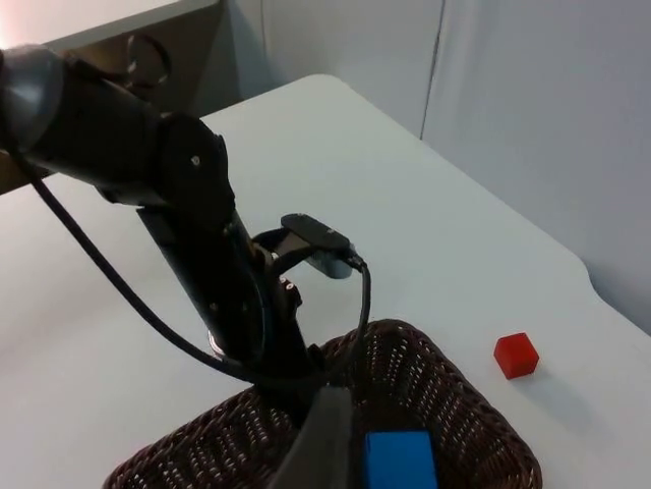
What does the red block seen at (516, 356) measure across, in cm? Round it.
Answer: 4 centimetres
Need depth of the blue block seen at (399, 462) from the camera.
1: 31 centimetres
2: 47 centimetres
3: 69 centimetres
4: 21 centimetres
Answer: 2
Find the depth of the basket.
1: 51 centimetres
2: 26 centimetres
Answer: 1
